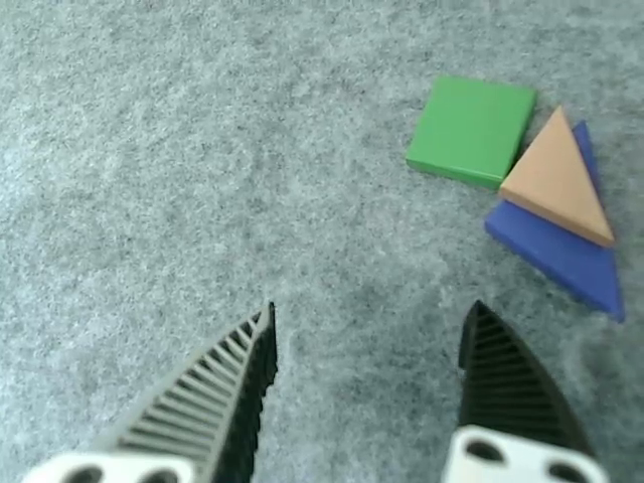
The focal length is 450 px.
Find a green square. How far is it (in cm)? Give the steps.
Pixel: (473, 123)
Edges: (422, 111), (518, 143)
Size in the image = √((518 − 422)² + (143 − 111)²) = 101 px
True size ≈ 3.6 cm
Distance from the camera = focal length × true size ÷ size in the image = 450 × 3.6 ÷ 101 = 16.0 cm
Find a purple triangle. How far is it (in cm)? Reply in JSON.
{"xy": [578, 264], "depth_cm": 13.8}
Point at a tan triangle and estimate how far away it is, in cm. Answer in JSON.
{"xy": [548, 183], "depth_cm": 14.2}
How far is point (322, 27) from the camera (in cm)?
21.0
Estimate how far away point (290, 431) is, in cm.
15.3
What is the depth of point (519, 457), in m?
0.072
